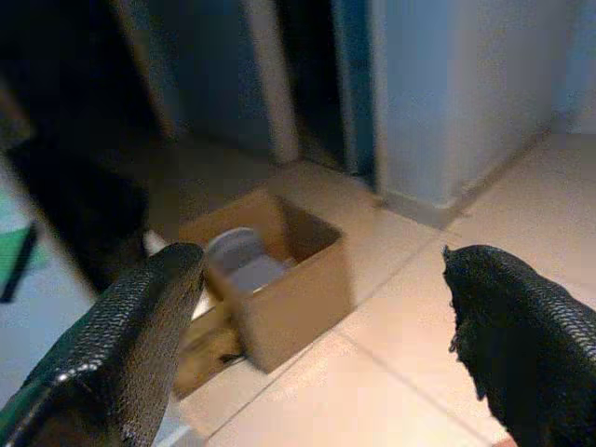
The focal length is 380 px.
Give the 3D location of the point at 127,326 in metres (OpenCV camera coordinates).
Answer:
(-0.029, 0.018, 0.063)

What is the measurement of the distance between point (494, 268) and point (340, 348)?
2.990 feet

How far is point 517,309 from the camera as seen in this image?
0.074m

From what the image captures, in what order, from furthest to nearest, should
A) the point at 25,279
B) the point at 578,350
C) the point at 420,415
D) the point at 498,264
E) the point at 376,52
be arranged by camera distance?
the point at 376,52 > the point at 420,415 > the point at 25,279 > the point at 498,264 > the point at 578,350

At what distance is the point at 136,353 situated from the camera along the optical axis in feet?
0.206

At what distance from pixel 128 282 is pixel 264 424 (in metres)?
0.880

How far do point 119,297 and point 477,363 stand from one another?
8.3cm

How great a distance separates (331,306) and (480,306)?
892 mm

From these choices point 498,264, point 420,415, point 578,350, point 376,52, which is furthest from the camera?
point 376,52

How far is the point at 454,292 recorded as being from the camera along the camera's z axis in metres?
0.099

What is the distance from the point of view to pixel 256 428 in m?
0.828

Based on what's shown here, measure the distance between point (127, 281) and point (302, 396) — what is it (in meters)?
0.884

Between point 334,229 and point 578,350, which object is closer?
point 578,350

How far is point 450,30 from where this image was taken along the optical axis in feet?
2.959

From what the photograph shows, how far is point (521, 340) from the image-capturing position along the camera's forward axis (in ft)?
0.239

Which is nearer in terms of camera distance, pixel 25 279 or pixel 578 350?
pixel 578 350

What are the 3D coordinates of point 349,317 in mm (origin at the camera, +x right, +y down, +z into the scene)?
(136, 260, 1006)

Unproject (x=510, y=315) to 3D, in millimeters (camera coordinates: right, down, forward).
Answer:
(43, 19, 76)

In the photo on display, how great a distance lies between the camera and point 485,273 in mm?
83

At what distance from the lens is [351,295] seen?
0.983 meters

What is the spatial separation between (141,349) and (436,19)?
104.8 centimetres

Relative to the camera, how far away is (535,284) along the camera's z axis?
0.235ft

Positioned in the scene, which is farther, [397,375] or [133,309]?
[397,375]
